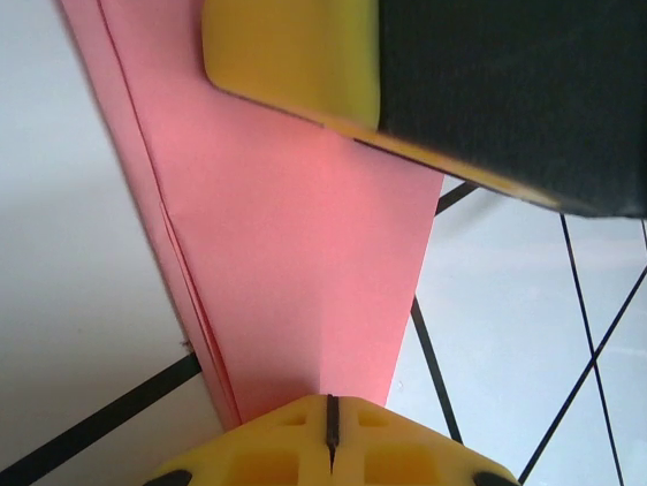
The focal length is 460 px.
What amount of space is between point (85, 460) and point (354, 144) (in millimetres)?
82

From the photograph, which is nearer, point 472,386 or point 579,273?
point 472,386

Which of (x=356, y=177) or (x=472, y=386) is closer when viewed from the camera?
(x=356, y=177)

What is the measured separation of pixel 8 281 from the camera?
0.210 feet

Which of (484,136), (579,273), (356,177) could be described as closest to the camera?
(484,136)

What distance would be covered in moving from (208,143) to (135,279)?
0.03 meters

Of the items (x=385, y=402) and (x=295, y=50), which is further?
(x=385, y=402)

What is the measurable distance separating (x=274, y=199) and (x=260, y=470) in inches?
1.98

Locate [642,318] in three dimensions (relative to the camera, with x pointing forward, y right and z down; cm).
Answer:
(24.7, 17.6, 4.2)

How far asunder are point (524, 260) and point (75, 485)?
14.8 cm

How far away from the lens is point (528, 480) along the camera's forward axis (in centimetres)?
15.7

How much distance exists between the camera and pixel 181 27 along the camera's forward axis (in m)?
0.08

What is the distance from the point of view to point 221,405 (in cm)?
8.4

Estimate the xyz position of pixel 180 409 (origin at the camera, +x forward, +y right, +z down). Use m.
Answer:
(0.079, -0.025, 0.029)

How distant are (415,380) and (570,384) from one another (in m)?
0.10

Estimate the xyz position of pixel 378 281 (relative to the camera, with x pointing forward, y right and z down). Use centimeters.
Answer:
(11.2, 1.3, 1.0)

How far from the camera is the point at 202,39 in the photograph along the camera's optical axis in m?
0.08

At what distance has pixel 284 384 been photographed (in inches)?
3.67

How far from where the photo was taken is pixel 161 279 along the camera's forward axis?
0.257ft

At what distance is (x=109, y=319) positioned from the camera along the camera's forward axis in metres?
0.07

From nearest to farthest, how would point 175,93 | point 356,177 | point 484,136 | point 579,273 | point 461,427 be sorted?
1. point 484,136
2. point 175,93
3. point 356,177
4. point 461,427
5. point 579,273

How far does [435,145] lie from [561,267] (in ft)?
0.49

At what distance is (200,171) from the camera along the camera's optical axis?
8.4cm
